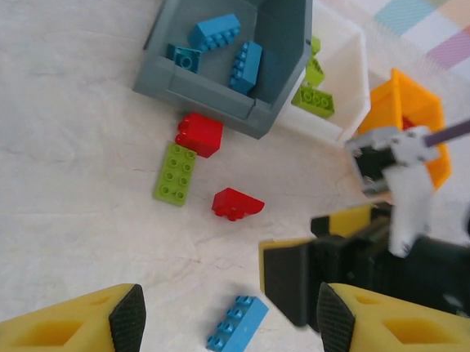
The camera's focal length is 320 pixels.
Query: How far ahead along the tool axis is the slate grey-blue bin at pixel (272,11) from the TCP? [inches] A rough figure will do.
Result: approx. 17 inches
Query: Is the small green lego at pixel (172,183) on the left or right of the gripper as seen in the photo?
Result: left
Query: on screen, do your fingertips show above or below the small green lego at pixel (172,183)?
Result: below
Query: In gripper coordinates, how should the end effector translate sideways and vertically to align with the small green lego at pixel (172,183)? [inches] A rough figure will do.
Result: left 2 inches, down 3 inches
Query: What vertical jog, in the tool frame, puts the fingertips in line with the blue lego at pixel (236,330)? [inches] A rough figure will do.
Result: down 7 inches
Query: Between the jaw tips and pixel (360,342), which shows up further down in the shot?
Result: pixel (360,342)
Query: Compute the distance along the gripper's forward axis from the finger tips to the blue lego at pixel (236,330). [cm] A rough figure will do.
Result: approx. 14 centimetres
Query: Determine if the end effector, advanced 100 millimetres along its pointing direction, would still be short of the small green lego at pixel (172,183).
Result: yes
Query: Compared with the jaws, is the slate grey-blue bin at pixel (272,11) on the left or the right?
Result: right
